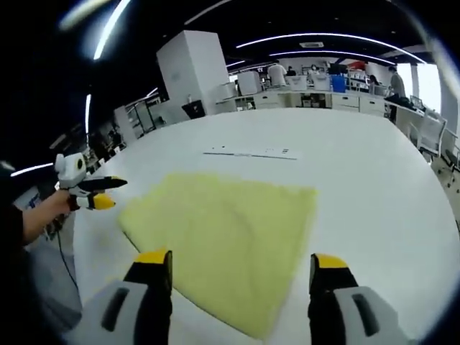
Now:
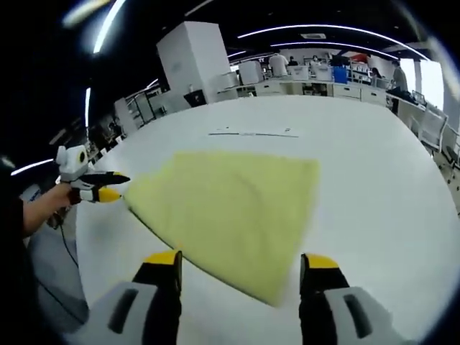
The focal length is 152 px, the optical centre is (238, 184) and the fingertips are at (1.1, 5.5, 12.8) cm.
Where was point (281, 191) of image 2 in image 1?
[274, 225]
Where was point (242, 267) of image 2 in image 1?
[231, 303]
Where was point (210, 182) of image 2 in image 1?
[202, 212]
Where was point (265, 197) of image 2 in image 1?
[257, 231]
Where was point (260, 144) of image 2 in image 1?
[256, 168]
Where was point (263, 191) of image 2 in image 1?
[255, 222]
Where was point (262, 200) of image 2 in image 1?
[254, 235]
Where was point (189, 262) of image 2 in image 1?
[180, 294]
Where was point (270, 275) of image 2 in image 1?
[258, 312]
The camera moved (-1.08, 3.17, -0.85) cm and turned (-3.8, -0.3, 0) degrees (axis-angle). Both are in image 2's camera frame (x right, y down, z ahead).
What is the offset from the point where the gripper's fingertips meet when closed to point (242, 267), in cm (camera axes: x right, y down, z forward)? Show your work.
Match in image 1: (231, 303)
Lens distortion: too large to triangulate
Depth by eye ≈ 14.1 cm
Right of the camera ≈ 0.4 cm
Down from the camera ≈ 8.6 cm
Offset = (right, down, depth) − fingertips = (0.4, 8.6, 14.1) − (1.1, 5.5, 12.8) = (-0.7, 3.1, 1.3) cm
Between the fingers? no
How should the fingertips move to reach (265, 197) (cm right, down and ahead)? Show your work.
Match in image 1: (257, 231)
Lens distortion: too large to triangulate
Depth by eye ≈ 20.5 cm
Right of the camera = (x − centre x) × depth ÷ focal length = (265 − 238) × 20.5 ÷ 152 = 3.6 cm
Down from the camera = (y − centre y) × depth ÷ focal length = (197 − 184) × 20.5 ÷ 152 = 1.8 cm
Offset = (right, down, depth) − fingertips = (3.6, 1.8, 20.5) − (1.1, 5.5, 12.8) = (2.5, -3.7, 7.7) cm
Between the fingers? no
